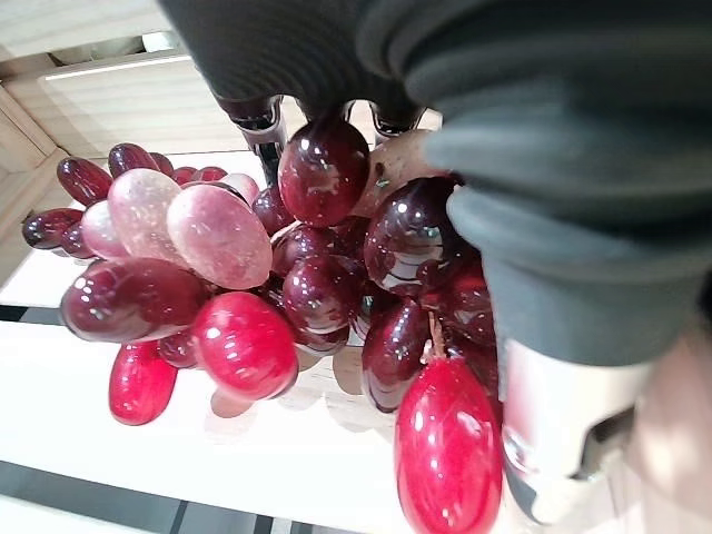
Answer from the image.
[INFO] the spot at <587, 224> observed depth: 1.9 inches
[INFO] the spot at <18, 25> observed depth: 8.2 inches
[INFO] the spot at <313, 56> observed depth: 2.6 inches
[INFO] the spot at <282, 70> observed depth: 2.9 inches
[INFO] the spot at <329, 450> observed depth: 4.8 inches
[INFO] the spot at <365, 414> observed depth: 5.0 inches
[INFO] the spot at <168, 478> z-depth: 4.9 inches
[INFO] the spot at <587, 224>–the spot at <365, 414> distance: 4.0 inches
